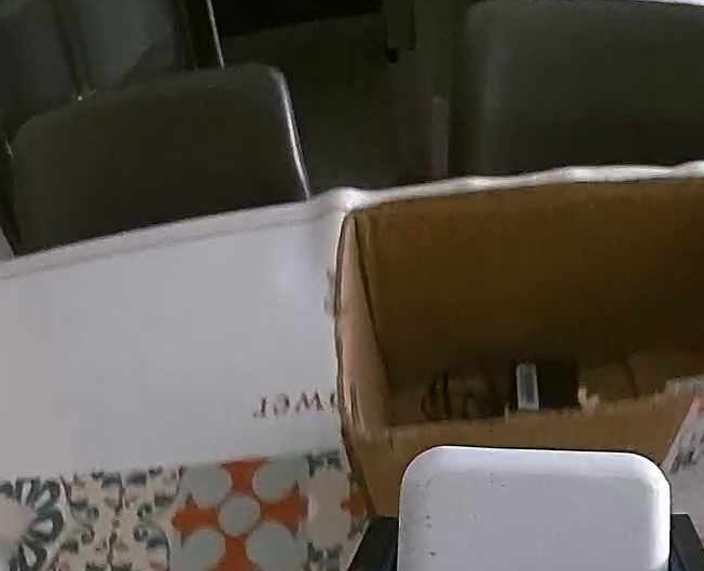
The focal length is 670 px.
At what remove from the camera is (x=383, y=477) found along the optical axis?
25.1 cm

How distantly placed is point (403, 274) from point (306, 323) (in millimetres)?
168

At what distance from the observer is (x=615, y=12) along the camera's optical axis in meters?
0.708

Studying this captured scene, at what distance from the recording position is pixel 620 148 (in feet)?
2.463

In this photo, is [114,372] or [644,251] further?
[114,372]

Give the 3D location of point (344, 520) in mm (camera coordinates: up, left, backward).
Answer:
(-139, 8, -380)

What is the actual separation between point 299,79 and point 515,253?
103.17 inches

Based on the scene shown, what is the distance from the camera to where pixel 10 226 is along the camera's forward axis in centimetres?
180.7

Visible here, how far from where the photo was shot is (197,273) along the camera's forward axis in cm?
59.9

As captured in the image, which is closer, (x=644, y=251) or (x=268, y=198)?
(x=644, y=251)

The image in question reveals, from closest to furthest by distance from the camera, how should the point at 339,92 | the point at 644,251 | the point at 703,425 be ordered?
the point at 703,425, the point at 644,251, the point at 339,92

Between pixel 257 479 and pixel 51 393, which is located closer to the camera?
pixel 257 479

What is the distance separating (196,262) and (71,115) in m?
0.272

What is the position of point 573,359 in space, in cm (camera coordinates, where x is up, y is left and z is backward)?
(-4.7, -14.2, -41.0)

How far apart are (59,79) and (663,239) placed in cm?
162.9

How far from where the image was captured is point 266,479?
414 millimetres

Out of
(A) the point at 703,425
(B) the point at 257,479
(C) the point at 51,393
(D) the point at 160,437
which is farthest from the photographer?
(C) the point at 51,393

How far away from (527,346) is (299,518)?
0.179 meters

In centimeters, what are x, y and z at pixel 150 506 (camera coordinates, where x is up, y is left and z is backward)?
(-14.1, 14.2, -41.6)

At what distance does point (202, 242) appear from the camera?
636 mm

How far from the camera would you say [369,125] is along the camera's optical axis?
2344mm

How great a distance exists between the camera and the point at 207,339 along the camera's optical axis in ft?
1.733

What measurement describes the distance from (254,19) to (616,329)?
3.227m
